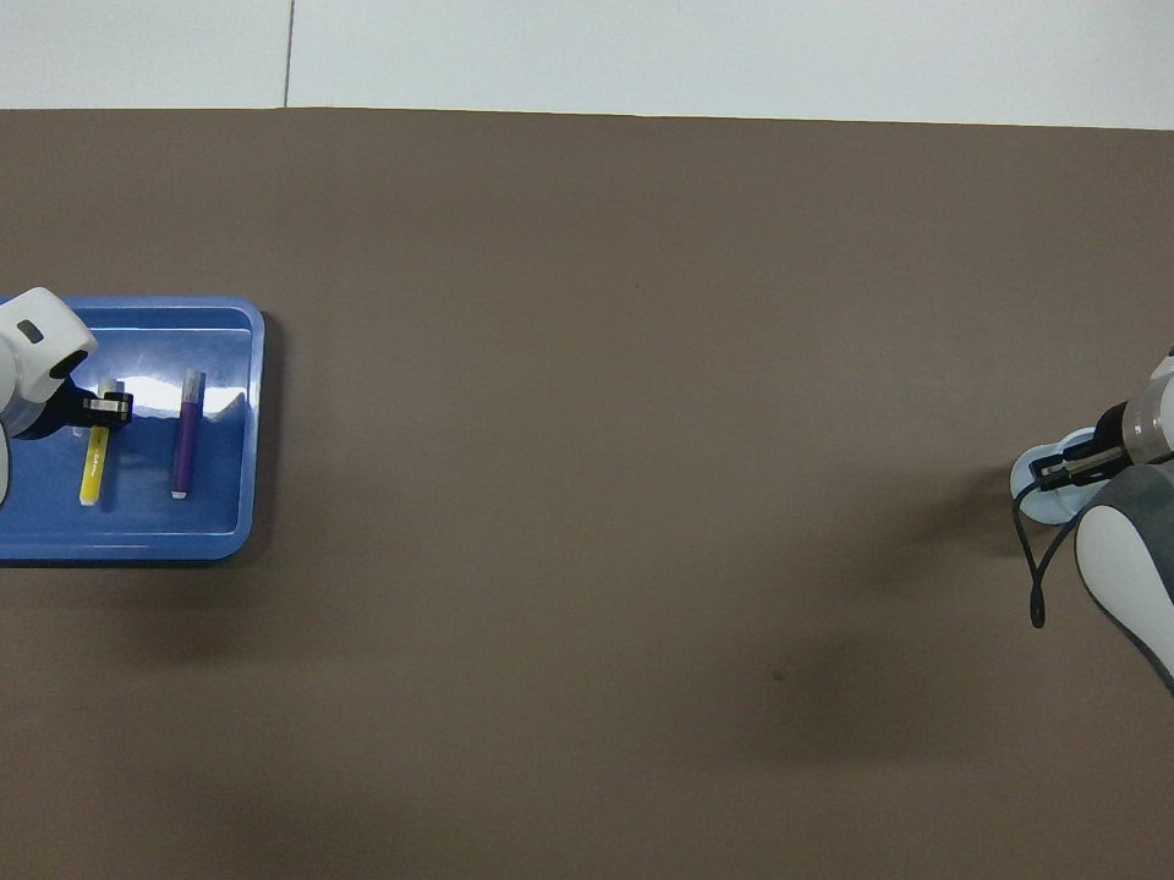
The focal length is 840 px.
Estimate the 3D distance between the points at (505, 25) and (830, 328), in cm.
50.2
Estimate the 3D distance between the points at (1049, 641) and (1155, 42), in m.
0.69
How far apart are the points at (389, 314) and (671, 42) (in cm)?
44.3
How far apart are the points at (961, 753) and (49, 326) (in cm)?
91.5
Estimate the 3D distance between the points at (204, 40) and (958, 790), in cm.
113.6
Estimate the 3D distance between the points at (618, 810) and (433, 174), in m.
0.70
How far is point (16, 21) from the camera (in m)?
0.95
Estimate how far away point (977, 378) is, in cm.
89.4
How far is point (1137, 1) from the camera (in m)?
0.96
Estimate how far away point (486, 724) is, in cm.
83.9
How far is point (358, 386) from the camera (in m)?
0.89
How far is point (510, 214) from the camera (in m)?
0.92
